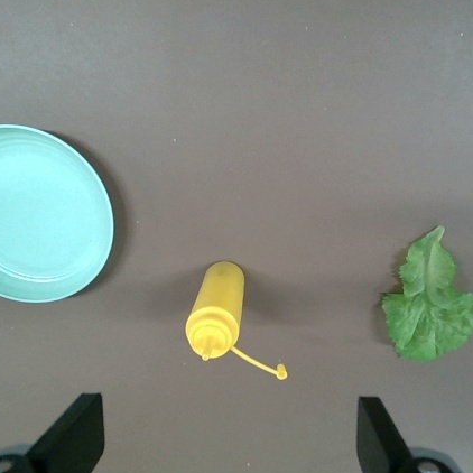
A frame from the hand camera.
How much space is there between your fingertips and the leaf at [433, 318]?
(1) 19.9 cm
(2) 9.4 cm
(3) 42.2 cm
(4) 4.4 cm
3
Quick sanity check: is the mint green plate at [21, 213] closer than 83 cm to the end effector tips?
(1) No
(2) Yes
2
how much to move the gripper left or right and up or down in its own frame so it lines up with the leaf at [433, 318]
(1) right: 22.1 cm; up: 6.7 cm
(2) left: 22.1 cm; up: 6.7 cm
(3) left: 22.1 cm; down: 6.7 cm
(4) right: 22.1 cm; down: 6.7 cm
4
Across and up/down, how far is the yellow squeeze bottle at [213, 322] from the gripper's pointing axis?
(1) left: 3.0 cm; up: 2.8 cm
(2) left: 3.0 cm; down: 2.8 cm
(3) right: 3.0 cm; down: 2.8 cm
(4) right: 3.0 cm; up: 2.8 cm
2
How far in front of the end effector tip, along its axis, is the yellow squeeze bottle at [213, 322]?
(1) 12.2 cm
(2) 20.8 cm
2
